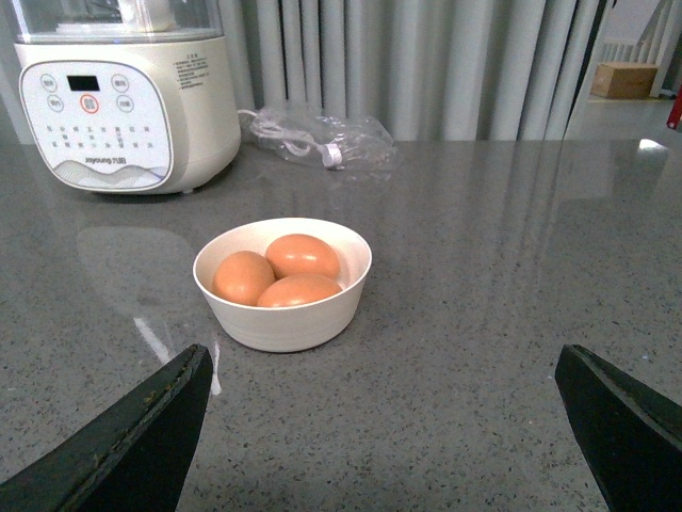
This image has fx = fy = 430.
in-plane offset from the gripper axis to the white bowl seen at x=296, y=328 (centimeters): left by 3.5, then down by 8.8
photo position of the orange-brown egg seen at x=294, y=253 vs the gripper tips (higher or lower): higher
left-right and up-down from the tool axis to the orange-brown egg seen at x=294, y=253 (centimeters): left by 4.2, then down by 7.7
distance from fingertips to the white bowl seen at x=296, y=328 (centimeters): 15.3
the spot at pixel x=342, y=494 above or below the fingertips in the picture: below
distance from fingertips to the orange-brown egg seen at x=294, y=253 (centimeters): 20.8
